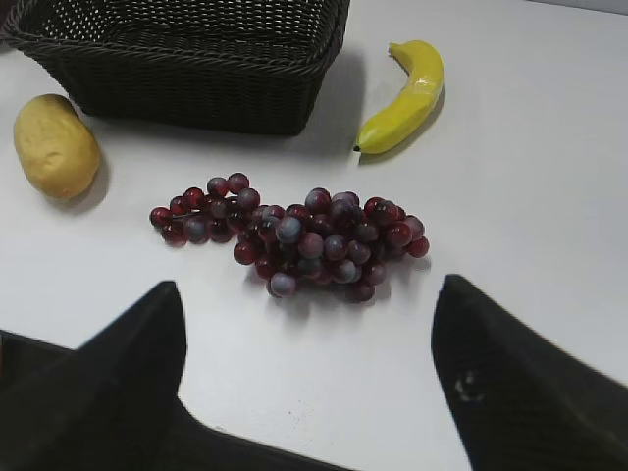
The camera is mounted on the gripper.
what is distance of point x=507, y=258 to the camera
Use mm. 396 mm
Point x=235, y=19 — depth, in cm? 57.0 cm
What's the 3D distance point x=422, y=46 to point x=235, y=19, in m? 0.221 m
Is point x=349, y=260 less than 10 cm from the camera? no
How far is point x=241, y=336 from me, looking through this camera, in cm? 35.8 cm
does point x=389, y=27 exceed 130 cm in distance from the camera no
